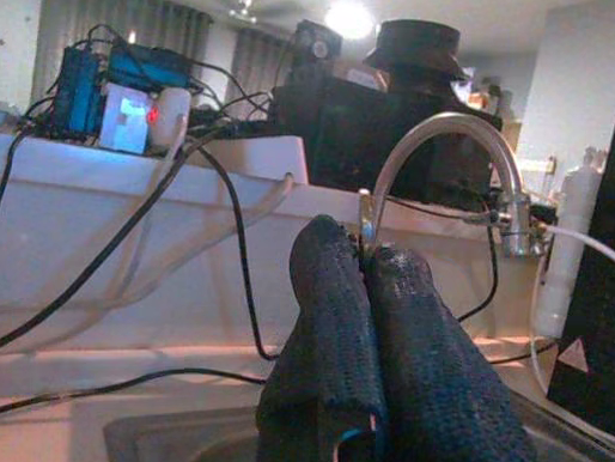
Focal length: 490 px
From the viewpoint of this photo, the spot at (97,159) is 17.2 inches away.
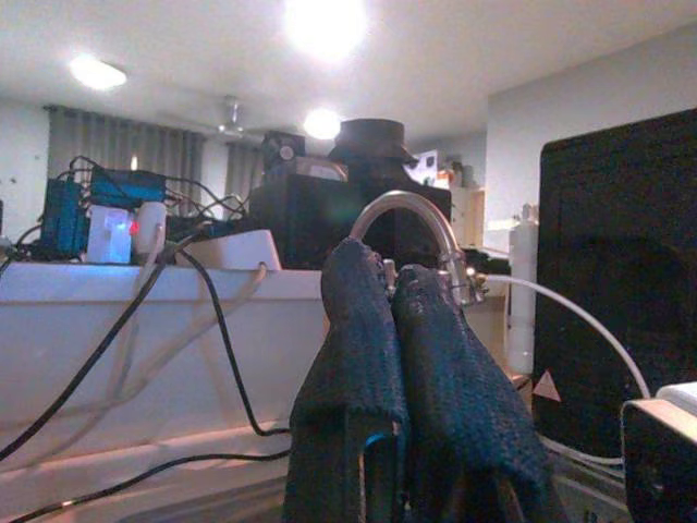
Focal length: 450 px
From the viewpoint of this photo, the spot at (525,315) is 26.1 inches away.
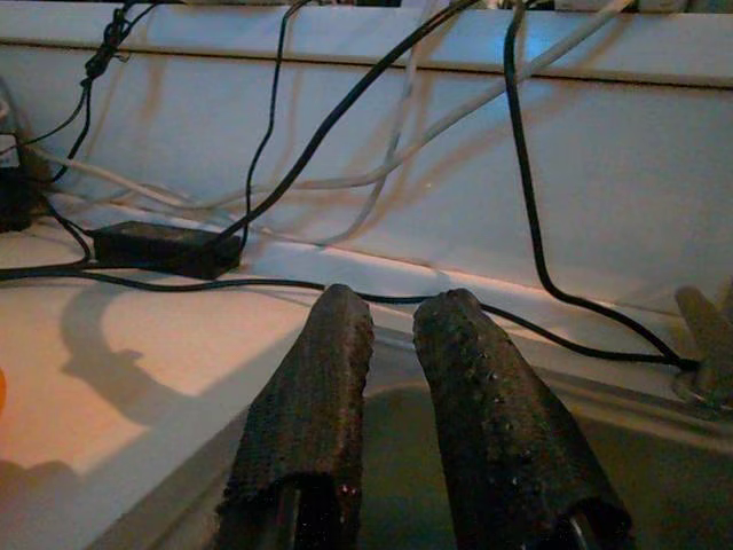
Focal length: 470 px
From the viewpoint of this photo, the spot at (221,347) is 12.5 inches away.
